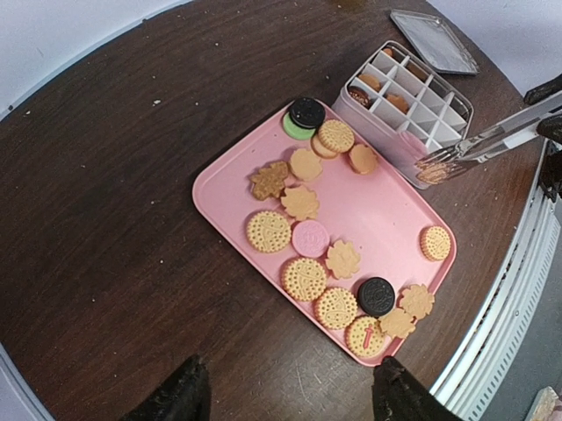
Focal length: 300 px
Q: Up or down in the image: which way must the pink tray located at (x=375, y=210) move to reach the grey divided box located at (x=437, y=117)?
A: up
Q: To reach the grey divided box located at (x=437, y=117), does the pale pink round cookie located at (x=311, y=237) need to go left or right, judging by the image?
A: right
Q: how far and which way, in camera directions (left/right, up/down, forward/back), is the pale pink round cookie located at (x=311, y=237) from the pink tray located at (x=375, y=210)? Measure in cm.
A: 8.4 left, 3.1 down, 3.4 back
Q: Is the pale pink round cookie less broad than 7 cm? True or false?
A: True.
